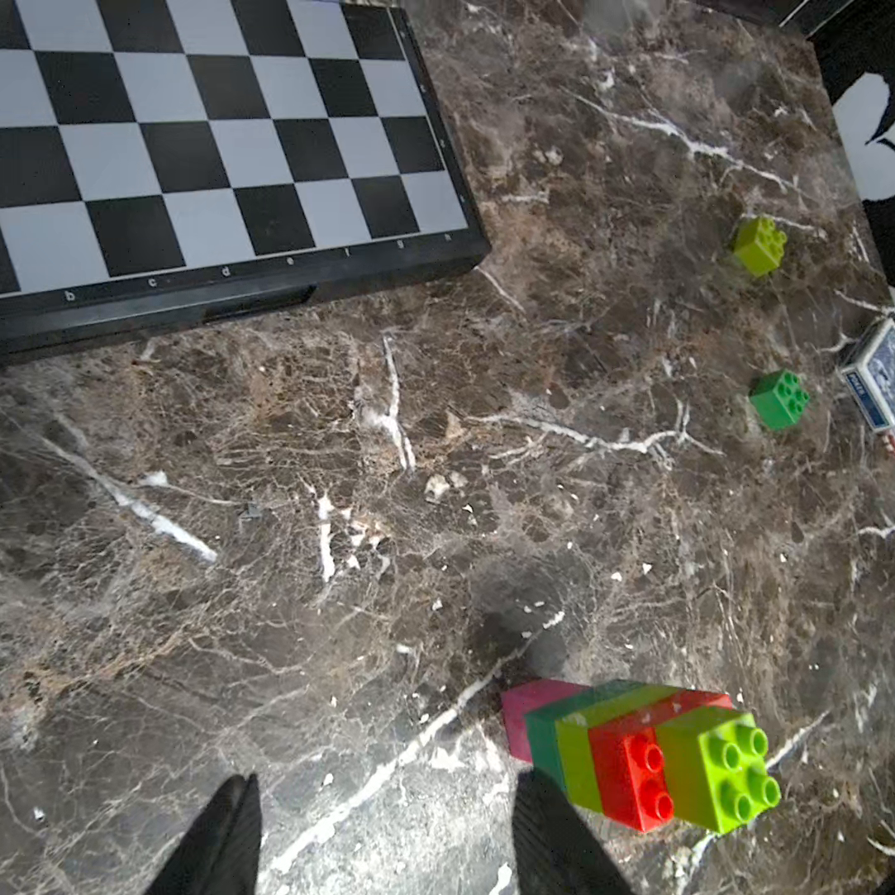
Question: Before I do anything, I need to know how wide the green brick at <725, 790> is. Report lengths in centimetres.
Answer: 3.7

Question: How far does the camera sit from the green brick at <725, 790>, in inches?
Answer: 7.7

